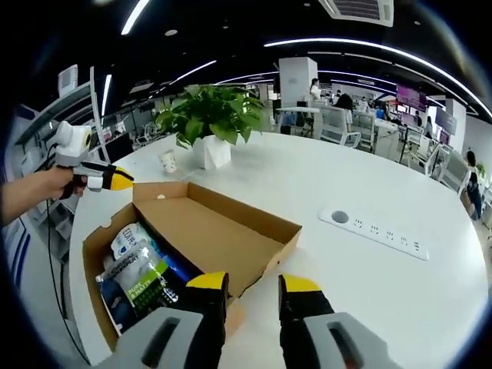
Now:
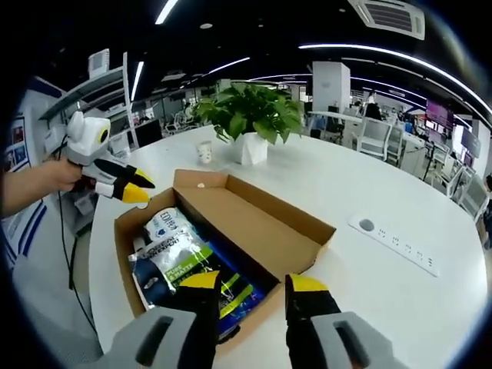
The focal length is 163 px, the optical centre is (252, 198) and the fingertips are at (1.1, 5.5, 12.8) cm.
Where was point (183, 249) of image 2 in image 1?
[142, 266]
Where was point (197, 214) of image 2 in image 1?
[153, 229]
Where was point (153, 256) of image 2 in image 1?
[116, 275]
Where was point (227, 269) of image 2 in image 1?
[182, 282]
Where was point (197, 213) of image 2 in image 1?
[153, 227]
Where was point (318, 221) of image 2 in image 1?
[282, 220]
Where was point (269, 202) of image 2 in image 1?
[230, 206]
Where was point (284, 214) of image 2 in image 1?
[246, 217]
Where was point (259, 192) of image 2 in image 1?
[219, 197]
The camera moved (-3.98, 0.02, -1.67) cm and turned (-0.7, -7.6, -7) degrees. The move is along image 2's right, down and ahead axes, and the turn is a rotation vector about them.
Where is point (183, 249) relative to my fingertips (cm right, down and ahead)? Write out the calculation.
Same point in image 1: (142, 266)
Lens distortion: too large to triangulate
Estimated depth ≈ 20.9 cm
Right of the camera ≈ -9.9 cm
Down from the camera ≈ 7.3 cm
From the fingertips = (right, down, depth) - fingertips = (-9.9, 7.3, 20.9) - (1.1, 5.5, 12.8) = (-11.0, 1.8, 8.1) cm
Would the fingertips close on that exact spot? no
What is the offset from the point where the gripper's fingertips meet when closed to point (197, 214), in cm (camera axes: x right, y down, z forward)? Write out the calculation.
Same point in image 1: (153, 229)
Lens distortion: too large to triangulate
Estimated depth ≈ 25.5 cm
Right of the camera ≈ -9.1 cm
Down from the camera ≈ 2.7 cm
From the fingertips = (right, down, depth) - fingertips = (-9.1, 2.7, 25.5) - (1.1, 5.5, 12.8) = (-10.2, -2.8, 12.7) cm
Would the fingertips close on that exact spot? no
